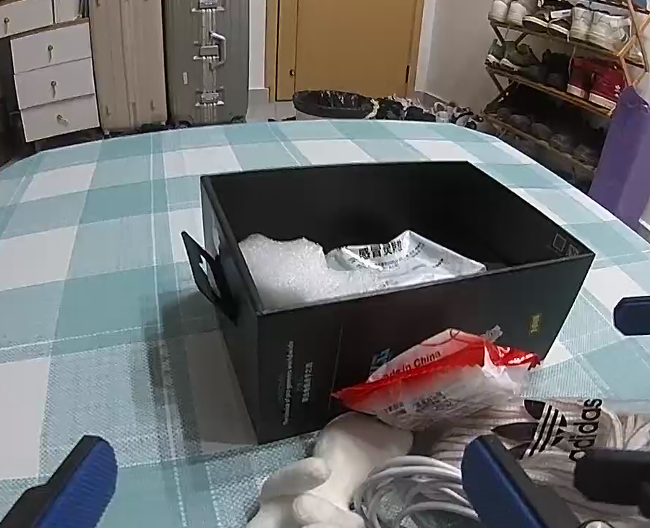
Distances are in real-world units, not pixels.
Q1. The spot at pixel column 5, row 192 and the spot at pixel column 47, row 145: distance?
A1. It comes to 1.60 m.

Q2. Which is the more faraway one, the spot at pixel column 85, row 492 or the spot at pixel column 593, row 64?
A2. I'd go with the spot at pixel column 593, row 64.

Q3. What's the z-distance of the spot at pixel column 9, row 121 from the camera?
A3. I'd say 1.55 m.

